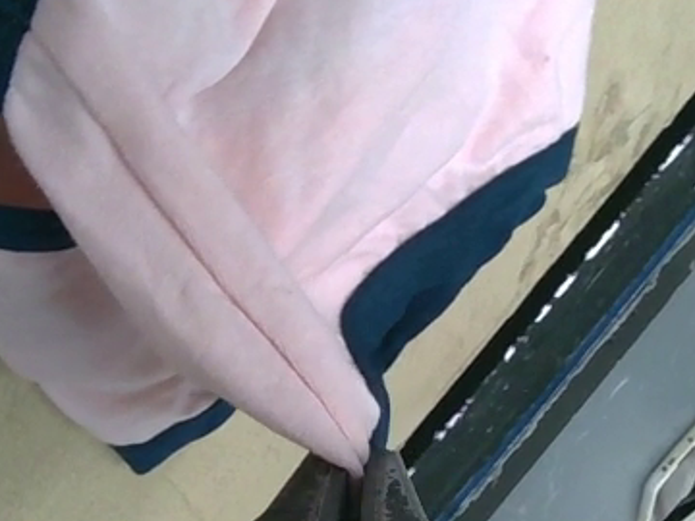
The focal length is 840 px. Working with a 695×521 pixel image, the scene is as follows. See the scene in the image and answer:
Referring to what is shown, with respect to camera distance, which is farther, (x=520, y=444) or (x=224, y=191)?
(x=520, y=444)

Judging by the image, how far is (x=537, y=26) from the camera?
18.3cm

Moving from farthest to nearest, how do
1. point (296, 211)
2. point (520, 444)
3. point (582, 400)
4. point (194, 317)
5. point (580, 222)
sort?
point (582, 400) > point (520, 444) > point (580, 222) > point (296, 211) > point (194, 317)

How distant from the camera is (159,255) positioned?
120 millimetres

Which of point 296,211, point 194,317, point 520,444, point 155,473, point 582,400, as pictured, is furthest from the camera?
point 582,400

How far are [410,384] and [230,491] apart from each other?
7.3 cm

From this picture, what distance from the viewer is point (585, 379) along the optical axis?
1.245 feet

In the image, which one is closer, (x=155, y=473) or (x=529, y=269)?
(x=155, y=473)

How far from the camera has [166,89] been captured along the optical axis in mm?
135

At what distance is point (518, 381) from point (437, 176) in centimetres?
17.9

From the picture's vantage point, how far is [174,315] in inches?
4.79

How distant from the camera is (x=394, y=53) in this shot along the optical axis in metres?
0.154

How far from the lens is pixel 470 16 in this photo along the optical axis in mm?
165

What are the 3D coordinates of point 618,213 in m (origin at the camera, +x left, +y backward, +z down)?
(-0.106, -0.320, -0.018)

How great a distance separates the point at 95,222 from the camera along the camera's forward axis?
0.119m

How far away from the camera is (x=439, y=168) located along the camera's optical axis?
0.177 m

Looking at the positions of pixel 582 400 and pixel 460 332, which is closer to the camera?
pixel 460 332

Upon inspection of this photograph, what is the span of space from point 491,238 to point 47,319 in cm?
10.3

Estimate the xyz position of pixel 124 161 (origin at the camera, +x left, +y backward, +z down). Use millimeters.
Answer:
(31, -119, -14)

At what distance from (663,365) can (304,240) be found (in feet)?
1.235

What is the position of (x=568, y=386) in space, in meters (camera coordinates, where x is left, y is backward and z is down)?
(-0.101, -0.371, 0.058)

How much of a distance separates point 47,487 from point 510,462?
0.785ft

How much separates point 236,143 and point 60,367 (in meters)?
0.053
